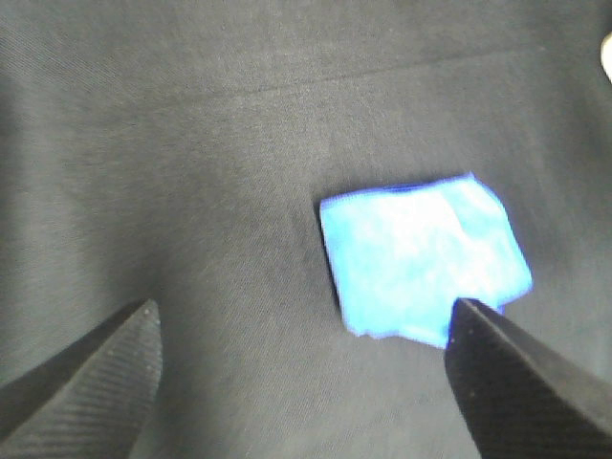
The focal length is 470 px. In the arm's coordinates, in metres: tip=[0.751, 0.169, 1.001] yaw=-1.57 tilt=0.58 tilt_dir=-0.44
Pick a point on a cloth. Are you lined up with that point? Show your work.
Cloth: at (413, 249)
Spot straight below the gripper: (204, 298)
Gap right in the image ≈ 0.158 m
Gap up in the image ≈ 0.041 m
Image right, in the arm's axes = (cos(yaw), sin(yaw)) = (cos(-1.57), sin(-1.57)) = (0.001, -1.000)
Image up, in the arm's axes = (-sin(yaw), cos(yaw)) = (1.000, 0.001)
Move = gap right × image right + gap up × image up = 0.158 × (0.001, -1.000) + 0.041 × (1.000, 0.001) = (0.041, -0.158) m
Goal = tip + move = (0.751, 0.169) + (0.041, -0.158) = (0.792, 0.011) m
Distance to move = √(0.041² + (-0.158)²) = 0.163 m
Lined up (within 0.02 m)? 0.163 ≥ 0.02, so no
